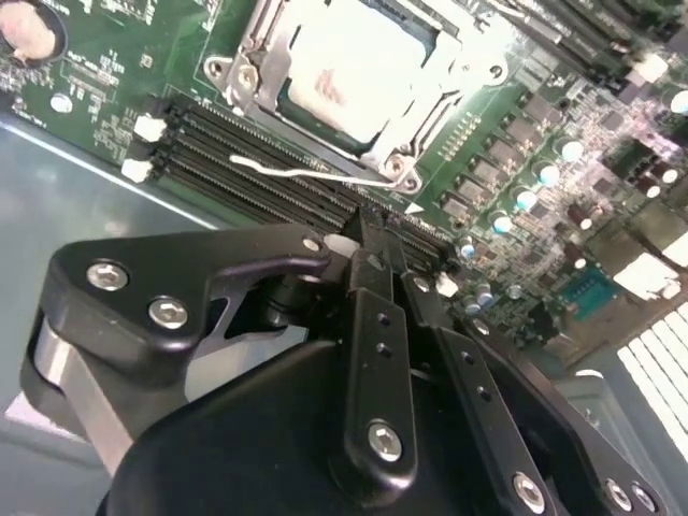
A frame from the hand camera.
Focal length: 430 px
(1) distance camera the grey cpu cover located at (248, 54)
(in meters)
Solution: around 0.159 m
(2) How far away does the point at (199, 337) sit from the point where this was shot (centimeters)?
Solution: around 6.9 cm
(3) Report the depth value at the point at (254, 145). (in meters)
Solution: around 0.183 m
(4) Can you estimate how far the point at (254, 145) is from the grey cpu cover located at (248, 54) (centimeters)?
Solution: around 3.7 cm
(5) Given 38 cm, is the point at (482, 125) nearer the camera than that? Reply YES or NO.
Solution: YES
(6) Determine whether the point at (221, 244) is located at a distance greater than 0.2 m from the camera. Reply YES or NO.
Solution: NO
